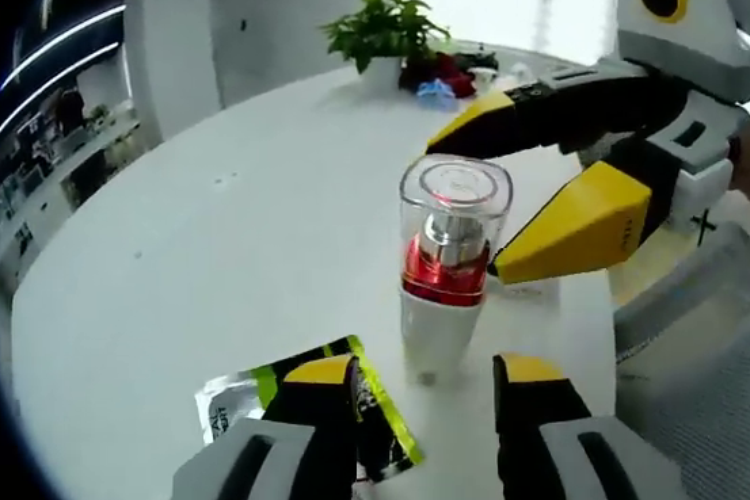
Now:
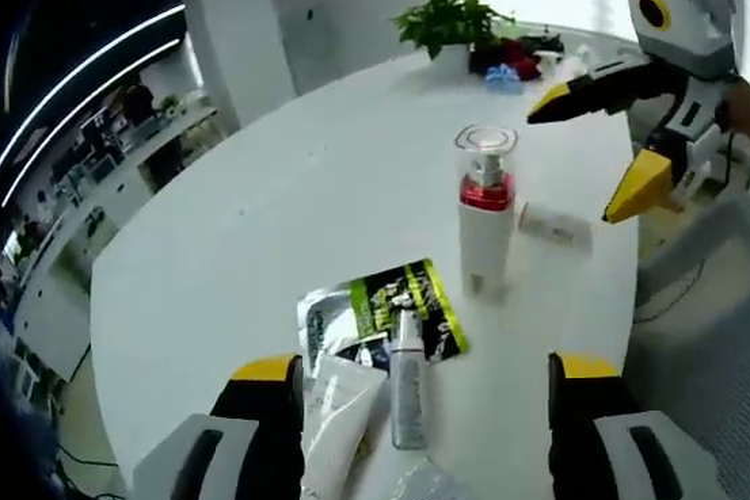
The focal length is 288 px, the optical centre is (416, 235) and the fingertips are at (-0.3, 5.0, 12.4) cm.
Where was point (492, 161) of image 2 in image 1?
[464, 227]
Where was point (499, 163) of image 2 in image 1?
[477, 232]
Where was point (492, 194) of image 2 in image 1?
[459, 278]
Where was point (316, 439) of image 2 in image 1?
out of view
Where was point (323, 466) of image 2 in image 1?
out of view
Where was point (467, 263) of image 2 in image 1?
[413, 352]
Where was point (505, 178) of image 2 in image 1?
[481, 254]
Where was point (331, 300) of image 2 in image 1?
[235, 392]
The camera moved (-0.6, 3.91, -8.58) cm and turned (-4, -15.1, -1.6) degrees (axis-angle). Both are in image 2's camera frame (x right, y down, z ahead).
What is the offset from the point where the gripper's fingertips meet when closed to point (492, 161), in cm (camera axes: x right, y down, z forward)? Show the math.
In image 1: (464, 227)
Lens distortion: small
With the camera's turn undone = (464, 227) rotated by (4, 15.1, 1.6) degrees = (549, 208)
Parallax in x = 549 - 492 = 57 px
Pixels from centre = 549 - 416 = 133 px
Depth = (focal length * move right - pixels from centre * move ahead) / parallax = (288 * (-0.6) - 133 * (-8.58)) / 57 = (-172.8 - (-1141.14)) / 57 = 968.34 / 57 = 17.0 cm
Right of the camera ~ 4.7 cm
Down from the camera ~ -4.5 cm
From the fingertips = (right, down, depth) - fingertips = (4.7, -4.5, 17.0) - (-0.3, 5.0, 12.4) = (5.0, -9.5, 4.6) cm
Would closing now pinch that exact spot? no
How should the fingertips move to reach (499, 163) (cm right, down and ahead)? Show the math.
In image 1: (477, 232)
Lens distortion: small
With the camera's turn undone = (477, 232) rotated by (4, 15.1, 1.6) degrees = (564, 213)
Parallax in x = 564 - 499 = 65 px
Pixels from centre = 564 - 416 = 148 px
Depth = (focal length * move right - pixels from centre * move ahead) / parallax = (288 * (-0.6) - 148 * (-8.58)) / 65 = (-172.8 - (-1269.84)) / 65 = 1097.04 / 65 = 16.9 cm
Right of the camera ~ 5.1 cm
Down from the camera ~ -4.4 cm
From the fingertips = (right, down, depth) - fingertips = (5.1, -4.4, 16.9) - (-0.3, 5.0, 12.4) = (5.4, -9.4, 4.5) cm
Would closing now pinch that exact spot? no
